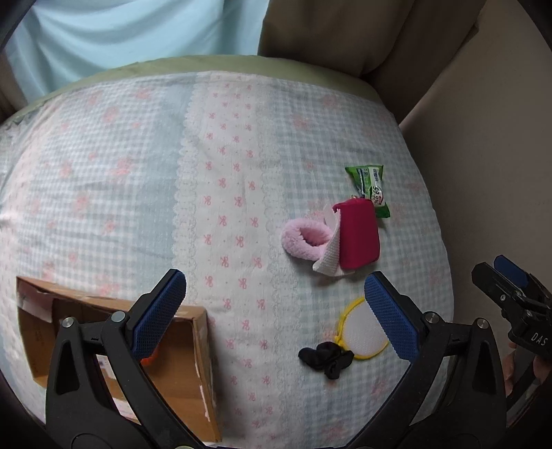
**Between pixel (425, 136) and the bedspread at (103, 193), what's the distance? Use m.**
about 0.894 m

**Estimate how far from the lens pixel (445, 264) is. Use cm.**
about 35.0 cm

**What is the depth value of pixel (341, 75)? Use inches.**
about 21.3 in

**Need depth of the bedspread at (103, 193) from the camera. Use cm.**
about 28.1 cm

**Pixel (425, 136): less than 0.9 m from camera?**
yes

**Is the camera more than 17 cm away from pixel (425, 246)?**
yes

